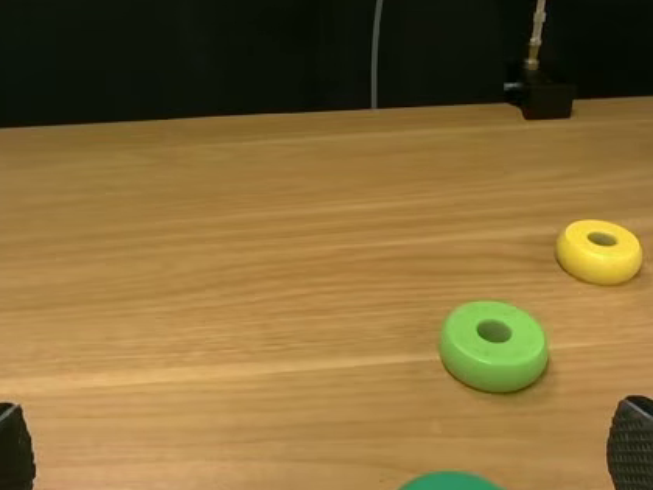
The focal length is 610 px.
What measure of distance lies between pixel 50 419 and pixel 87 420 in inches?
0.72

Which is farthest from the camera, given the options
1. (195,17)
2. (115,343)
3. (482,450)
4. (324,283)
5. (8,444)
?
(195,17)

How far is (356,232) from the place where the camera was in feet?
1.376

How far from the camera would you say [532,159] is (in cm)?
51.2

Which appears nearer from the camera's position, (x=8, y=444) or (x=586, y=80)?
(x=8, y=444)

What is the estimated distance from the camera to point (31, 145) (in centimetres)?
55.0

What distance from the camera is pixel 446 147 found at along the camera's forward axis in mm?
535

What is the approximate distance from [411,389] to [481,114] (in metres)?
0.377

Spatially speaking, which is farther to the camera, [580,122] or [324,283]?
[580,122]

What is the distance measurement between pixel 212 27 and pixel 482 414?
0.504m

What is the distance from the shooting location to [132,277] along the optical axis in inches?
14.86

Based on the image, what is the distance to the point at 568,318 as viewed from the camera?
0.342m

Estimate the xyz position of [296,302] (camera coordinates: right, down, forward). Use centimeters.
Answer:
(-1.8, 3.3, 35.6)

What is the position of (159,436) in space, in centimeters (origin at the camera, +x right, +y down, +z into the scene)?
(-7.6, 8.6, 27.6)

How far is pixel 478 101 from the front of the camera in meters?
0.704

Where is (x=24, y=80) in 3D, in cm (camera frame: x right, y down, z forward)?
(-32.8, -17.9, 64.1)

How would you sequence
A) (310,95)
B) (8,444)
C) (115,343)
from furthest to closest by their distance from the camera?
1. (310,95)
2. (115,343)
3. (8,444)

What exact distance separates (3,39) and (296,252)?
0.445 m

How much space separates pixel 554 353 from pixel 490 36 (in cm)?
45.8

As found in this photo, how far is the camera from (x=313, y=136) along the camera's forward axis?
559 mm

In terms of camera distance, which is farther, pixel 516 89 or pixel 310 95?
pixel 310 95

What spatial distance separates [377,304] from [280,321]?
56mm

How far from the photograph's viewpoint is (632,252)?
0.362 m
